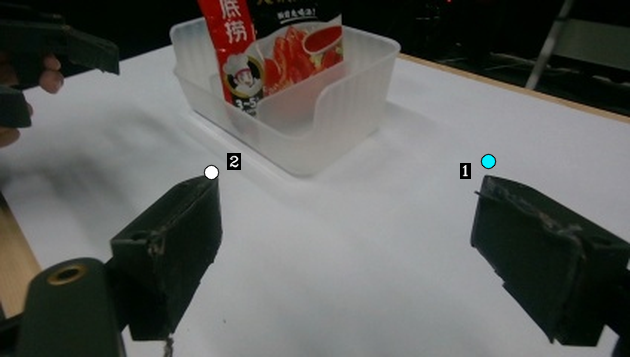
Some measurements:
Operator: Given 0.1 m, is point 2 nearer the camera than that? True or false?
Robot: false
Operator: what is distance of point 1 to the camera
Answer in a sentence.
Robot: Looking through the camera, point 1 is about 0.316 m away.
